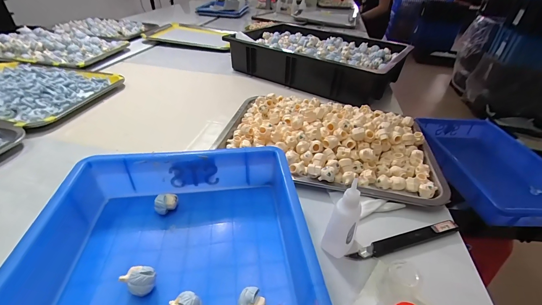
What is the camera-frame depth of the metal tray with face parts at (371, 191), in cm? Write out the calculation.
Opposite edges: (224, 127), (449, 187)
Real size parallel to the image plane ≈ 40.4 cm
Size in pixels = √((449 - 224)² + (187 - 127)²) = 233 px
Focal length ≈ 250 px
Distance = focal length × real size / size in pixels = 250 × 40.4 / 233 = 43.3 cm
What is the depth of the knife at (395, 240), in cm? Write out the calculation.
Opposite edges: (348, 257), (455, 223)
Real size parallel to the image plane ≈ 13.1 cm
Size in pixels = √((455 - 348)² + (257 - 223)²) = 112 px
Distance = focal length × real size / size in pixels = 250 × 13.1 / 112 = 29.2 cm
